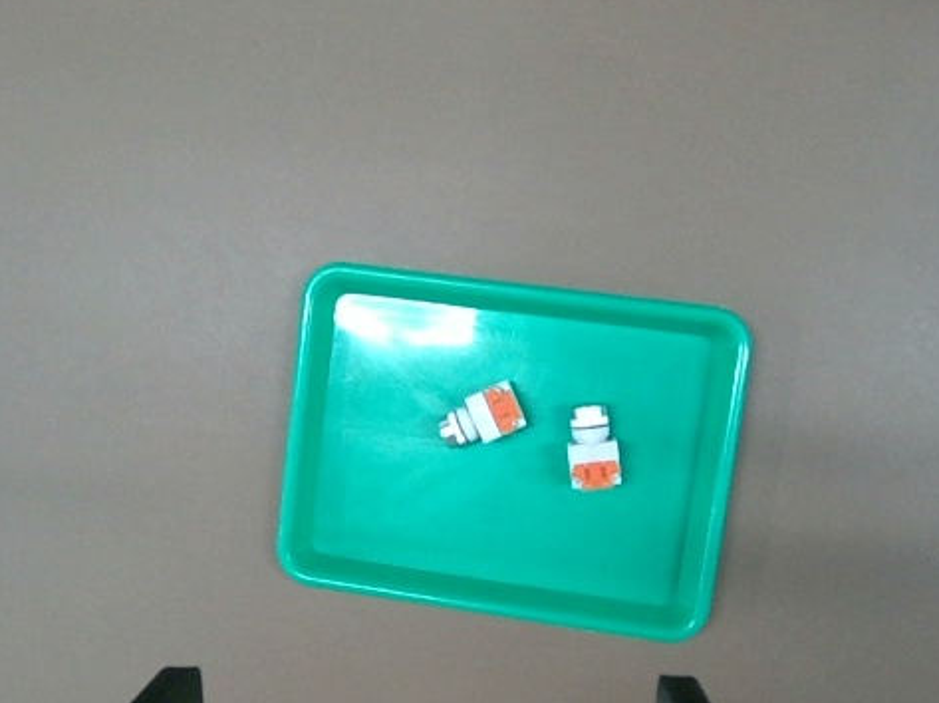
The breadth of the green tray is about 34 centimeters.
